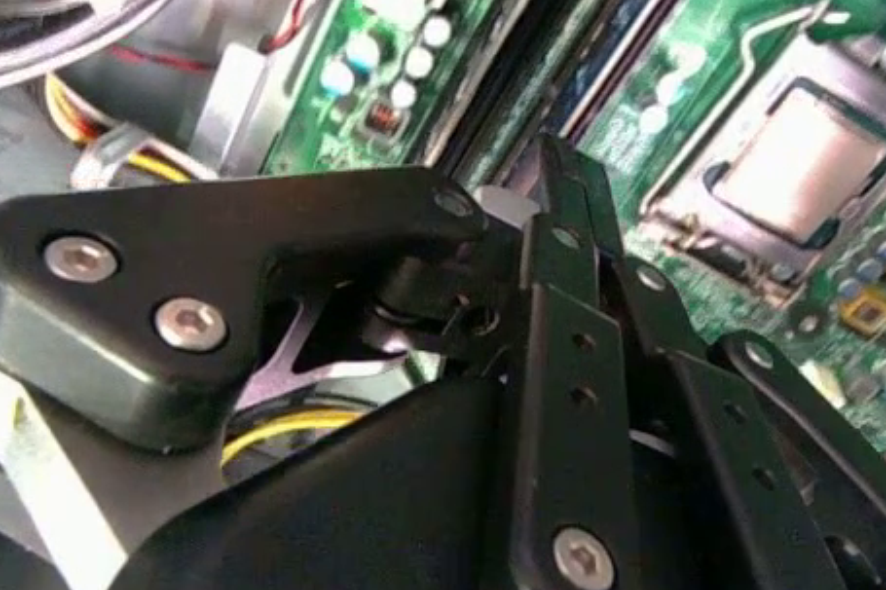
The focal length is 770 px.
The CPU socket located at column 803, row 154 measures 6.3 centimetres across.
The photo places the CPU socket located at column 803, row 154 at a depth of 18.9 centimetres.
